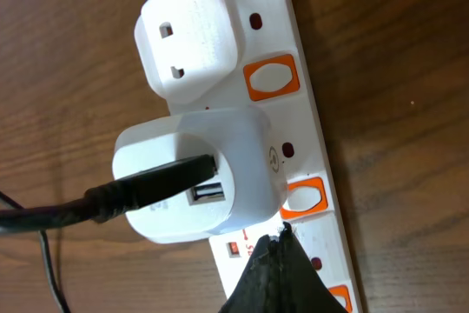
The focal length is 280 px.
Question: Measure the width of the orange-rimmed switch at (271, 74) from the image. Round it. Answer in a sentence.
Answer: For the orange-rimmed switch at (271, 74), the width is 0.02 m.

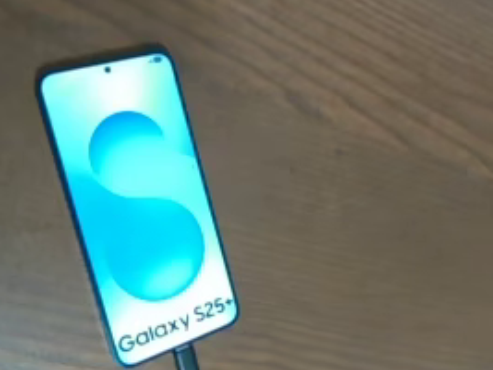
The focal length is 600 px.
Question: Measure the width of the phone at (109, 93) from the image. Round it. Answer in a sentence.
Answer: For the phone at (109, 93), the width is 0.07 m.

